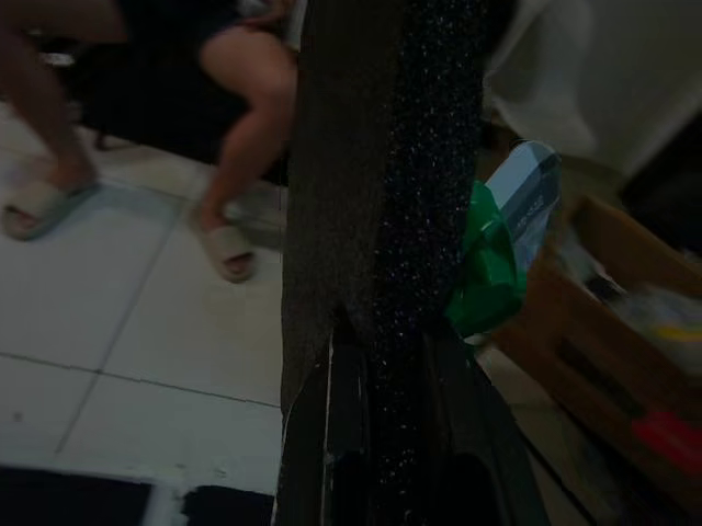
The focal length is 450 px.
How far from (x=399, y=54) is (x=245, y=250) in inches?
43.10

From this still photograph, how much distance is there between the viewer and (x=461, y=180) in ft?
0.25

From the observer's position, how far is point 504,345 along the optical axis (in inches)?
31.16

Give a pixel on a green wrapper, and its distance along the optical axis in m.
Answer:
(484, 269), 0.099 m

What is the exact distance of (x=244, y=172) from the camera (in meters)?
1.05

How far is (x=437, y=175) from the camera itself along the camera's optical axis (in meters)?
0.07

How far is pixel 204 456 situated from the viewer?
0.81m

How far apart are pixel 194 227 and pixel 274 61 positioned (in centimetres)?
50.4

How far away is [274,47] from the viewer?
0.93 metres

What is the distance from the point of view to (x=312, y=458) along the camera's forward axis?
0.220ft

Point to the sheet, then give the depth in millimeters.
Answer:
(378, 163), 76 millimeters

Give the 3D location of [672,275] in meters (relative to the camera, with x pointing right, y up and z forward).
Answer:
(0.603, -0.036, 0.828)

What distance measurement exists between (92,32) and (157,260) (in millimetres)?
509

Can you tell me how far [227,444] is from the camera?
836 millimetres

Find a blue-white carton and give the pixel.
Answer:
[525,190]

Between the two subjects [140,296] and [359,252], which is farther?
[140,296]

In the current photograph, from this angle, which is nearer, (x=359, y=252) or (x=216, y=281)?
(x=359, y=252)

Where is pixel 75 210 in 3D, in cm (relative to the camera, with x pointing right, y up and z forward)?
(-68.2, 11.4, 110.6)

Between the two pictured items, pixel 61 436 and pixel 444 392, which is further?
pixel 61 436

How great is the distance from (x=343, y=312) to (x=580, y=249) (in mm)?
905
